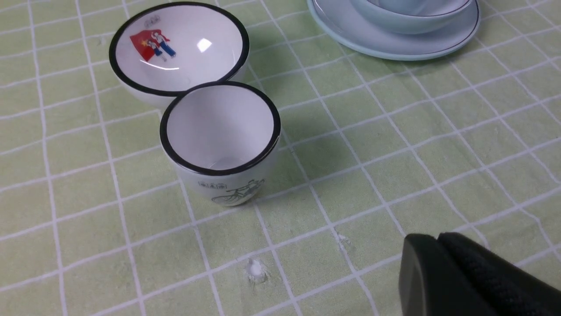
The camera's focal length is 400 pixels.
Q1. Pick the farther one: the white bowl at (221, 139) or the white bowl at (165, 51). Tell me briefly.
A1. That's the white bowl at (165, 51).

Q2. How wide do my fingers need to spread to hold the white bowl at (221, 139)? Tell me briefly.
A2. Somewhere near 78 millimeters.

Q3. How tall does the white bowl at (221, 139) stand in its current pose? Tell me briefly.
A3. Its top is 76 millimeters up.

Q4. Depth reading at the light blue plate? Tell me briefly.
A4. About 410 millimeters.

